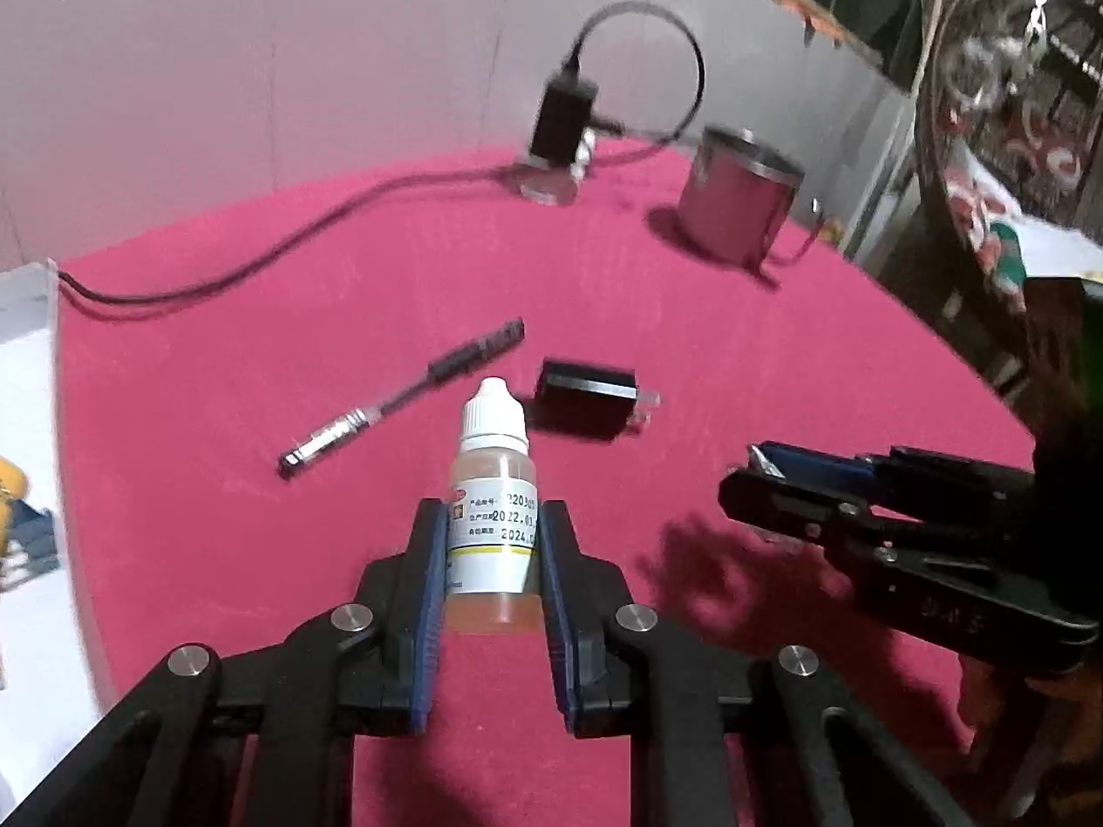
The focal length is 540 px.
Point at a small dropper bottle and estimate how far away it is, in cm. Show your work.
Location: (493, 500)
Edges: (447, 505), (539, 505)
Span in the image = 539 - 447 = 92 px
Physical span: about 2.0 cm
Depth = focal length * physical span / span in the image = 540 * 2.0 / 92 = 11.7 cm
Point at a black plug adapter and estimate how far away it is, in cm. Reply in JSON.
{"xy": [587, 391], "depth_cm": 22.9}
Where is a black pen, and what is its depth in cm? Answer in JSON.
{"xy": [399, 396], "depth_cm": 23.9}
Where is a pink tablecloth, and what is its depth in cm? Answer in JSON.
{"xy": [321, 308], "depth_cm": 27.8}
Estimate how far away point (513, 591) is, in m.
0.102
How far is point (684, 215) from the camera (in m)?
0.396
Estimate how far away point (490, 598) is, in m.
0.102
